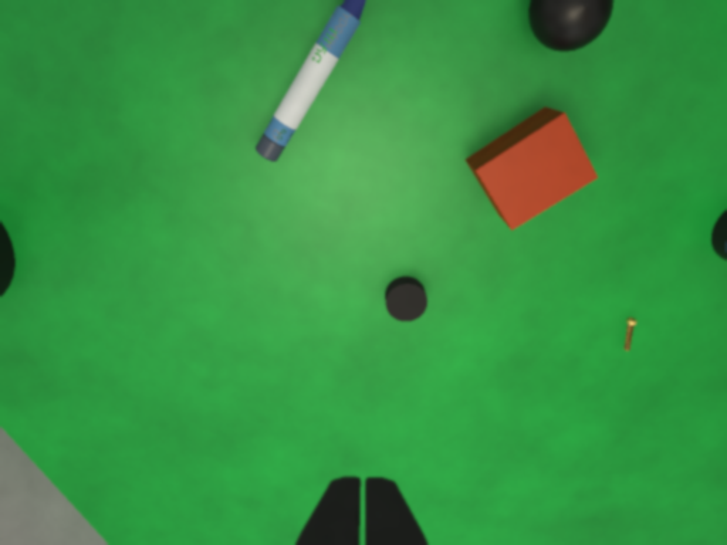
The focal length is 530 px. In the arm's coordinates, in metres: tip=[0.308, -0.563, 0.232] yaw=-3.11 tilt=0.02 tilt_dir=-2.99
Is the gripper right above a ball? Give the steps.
Ball: pixel (568, 21)
Going straight down, the gripper lands at: (358, 181)
Gap right in the image ≈ 0.099 m
Gap up in the image ≈ 0.086 m
Image right, in the arm's axes = (cos(yaw), sin(yaw)) = (cos(-3.11), sin(-3.11)) = (-1.000, -0.032)
Image up, in the arm's axes = (-sin(yaw), cos(yaw)) = (0.032, -1.000)
Move = gap right × image right + gap up × image up = 0.099 × (-1.000, -0.032) + 0.086 × (0.032, -1.000) = (-0.096, -0.089) m
New position = tip + move = (0.308, -0.563) + (-0.096, -0.089) = (0.212, -0.652) m
Length of the move = √((-0.096)² + (-0.089)²) = 0.131 m
Lined up (within 0.02 m)? 0.131 ≥ 0.02, so no
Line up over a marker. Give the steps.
Marker: pixel (310, 78)
Going straight down, the gripper lands at: (358, 181)
Gap right in the image ≈ -0.026 m
Gap up in the image ≈ 0.058 m
Image right, in the arm's axes = (cos(yaw), sin(yaw)) = (cos(-3.11), sin(-3.11)) = (-1.000, -0.032)
Image up, in the arm's axes = (-sin(yaw), cos(yaw)) = (0.032, -1.000)
Move = gap right × image right + gap up × image up = -0.026 × (-1.000, -0.032) + 0.058 × (0.032, -1.000) = (0.028, -0.057) m
New position = tip + move = (0.308, -0.563) + (0.028, -0.057) = (0.336, -0.620) m
Length of the move = √(0.028² + (-0.057)²) = 0.064 m
Lined up before moving (within 0.02 m)? 0.064 ≥ 0.02, so no
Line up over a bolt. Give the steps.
Bolt: pixel (629, 332)
Going straight down, the gripper lands at: (358, 181)
Gap right in the image ≈ 0.183 m
Gap up in the image ≈ -0.100 m
Image right, in the arm's axes = (cos(yaw), sin(yaw)) = (cos(-3.11), sin(-3.11)) = (-1.000, -0.032)
Image up, in the arm's axes = (-sin(yaw), cos(yaw)) = (0.032, -1.000)
Move = gap right × image right + gap up × image up = 0.183 × (-1.000, -0.032) + (-0.100) × (0.032, -1.000) = (-0.186, 0.094) m
New position = tip + move = (0.308, -0.563) + (-0.186, 0.094) = (0.122, -0.469) m
Length of the move = √((-0.186)² + 0.094²) = 0.208 m
Lined up before moving (within 0.02 m)? 0.208 ≥ 0.02, so no
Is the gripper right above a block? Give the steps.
Block: pixel (531, 166)
Going straight down, the gripper lands at: (358, 181)
Gap right in the image ≈ 0.093 m
Gap up in the image ≈ 0.016 m
Image right, in the arm's axes = (cos(yaw), sin(yaw)) = (cos(-3.11), sin(-3.11)) = (-1.000, -0.032)
Image up, in the arm's axes = (-sin(yaw), cos(yaw)) = (0.032, -1.000)
Move = gap right × image right + gap up × image up = 0.093 × (-1.000, -0.032) + 0.016 × (0.032, -1.000) = (-0.092, -0.019) m
New position = tip + move = (0.308, -0.563) + (-0.092, -0.019) = (0.216, -0.582) m
Length of the move = √((-0.092)² + (-0.019)²) = 0.094 m
Lined up (within 0.02 m)? 0.094 ≥ 0.02, so no
